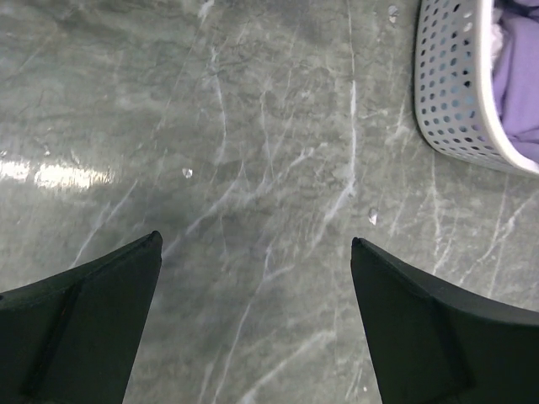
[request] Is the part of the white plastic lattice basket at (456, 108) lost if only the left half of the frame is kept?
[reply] yes
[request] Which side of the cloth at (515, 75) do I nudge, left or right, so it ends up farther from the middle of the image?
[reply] left
